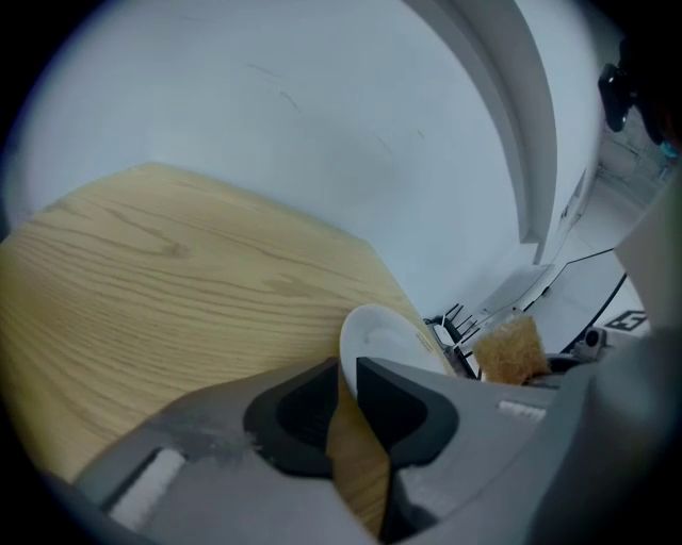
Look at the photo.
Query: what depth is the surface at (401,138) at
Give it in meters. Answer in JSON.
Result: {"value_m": 0.303}
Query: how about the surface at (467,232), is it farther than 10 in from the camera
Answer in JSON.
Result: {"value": true}
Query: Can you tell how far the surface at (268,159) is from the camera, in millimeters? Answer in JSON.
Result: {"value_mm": 269}
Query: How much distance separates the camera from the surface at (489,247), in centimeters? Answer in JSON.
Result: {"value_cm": 71.9}
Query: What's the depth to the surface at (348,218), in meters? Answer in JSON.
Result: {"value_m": 0.413}
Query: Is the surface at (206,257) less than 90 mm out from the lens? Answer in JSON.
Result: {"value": false}
